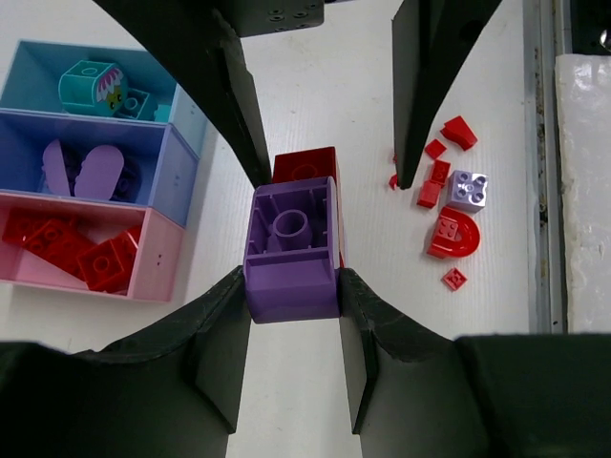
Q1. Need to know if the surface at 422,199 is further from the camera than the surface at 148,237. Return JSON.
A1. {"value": true}

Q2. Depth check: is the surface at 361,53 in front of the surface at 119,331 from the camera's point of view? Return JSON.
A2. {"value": false}

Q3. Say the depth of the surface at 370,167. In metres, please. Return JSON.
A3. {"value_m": 0.378}

